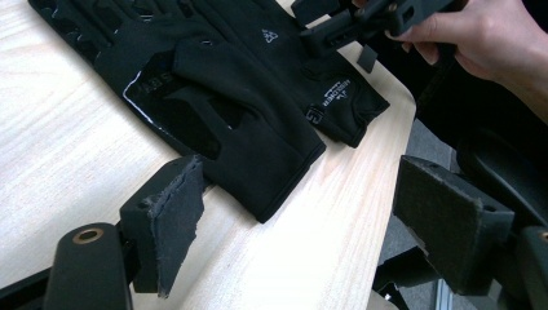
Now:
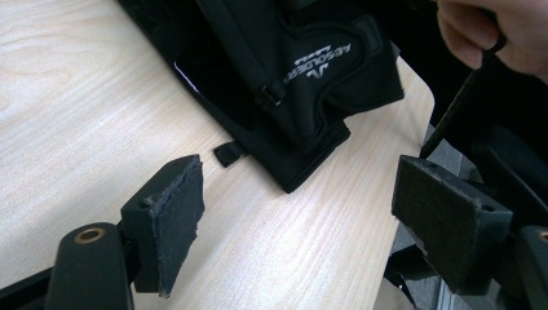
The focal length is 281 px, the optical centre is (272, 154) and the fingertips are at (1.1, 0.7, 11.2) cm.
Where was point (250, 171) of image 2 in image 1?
[216, 203]
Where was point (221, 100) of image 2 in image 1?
[179, 128]
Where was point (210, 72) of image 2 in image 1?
[164, 99]
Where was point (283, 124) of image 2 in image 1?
[252, 148]
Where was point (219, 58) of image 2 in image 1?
[175, 82]
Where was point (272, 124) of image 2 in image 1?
[239, 149]
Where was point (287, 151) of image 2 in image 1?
[258, 177]
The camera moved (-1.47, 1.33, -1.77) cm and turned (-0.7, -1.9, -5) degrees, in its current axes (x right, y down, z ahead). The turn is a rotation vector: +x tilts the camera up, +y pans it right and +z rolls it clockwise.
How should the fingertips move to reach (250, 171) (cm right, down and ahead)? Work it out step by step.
Same point in image 1: (216, 203)
Lens distortion: small
Corrected for the turn = (216, 203) rotated by (0.7, 1.9, 5) degrees = (222, 195)
Shift in x = 222 - 250 = -28 px
Pixels from centre = 222 - 272 = -50 px
Depth = (focal length * move right - pixels from centre * move ahead) / shift = (281 * (-1.47) - (-50) * (-1.77)) / (-28) = (-413.07 - 88.5) / (-28) = -501.57 / (-28) = 17.9 cm
Right of the camera = (x - centre x) * depth / focal length = (250 - 272) * 17.9 / 281 = -1.4 cm
Down from the camera = (y - centre y) * depth / focal length = (171 - 154) * 17.9 / 281 = 1.1 cm
From the fingertips = (right, down, depth) - fingertips = (-1.4, 1.1, 17.9) - (1.1, 0.7, 11.2) = (-2.5, 0.4, 6.7) cm
Between the fingers? no
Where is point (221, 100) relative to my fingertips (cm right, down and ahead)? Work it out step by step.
Same point in image 1: (179, 128)
Lens distortion: small
Corrected for the turn = (179, 128) rotated by (0.7, 1.9, 5) degrees = (192, 117)
Shift in x = 192 - 221 = -29 px
Pixels from centre = 192 - 272 = -80 px
Depth = (focal length * move right - pixels from centre * move ahead) / shift = (281 * (-1.47) - (-80) * (-1.77)) / (-29) = (-413.07 - 141.6) / (-29) = -554.67 / (-29) = 19.1 cm
Right of the camera = (x - centre x) * depth / focal length = (221 - 272) * 19.1 / 281 = -3.5 cm
Down from the camera = (y - centre y) * depth / focal length = (100 - 154) * 19.1 / 281 = -3.7 cm
From the fingertips = (right, down, depth) - fingertips = (-3.5, -3.7, 19.1) - (1.1, 0.7, 11.2) = (-4.6, -4.4, 7.9) cm
Between the fingers? no
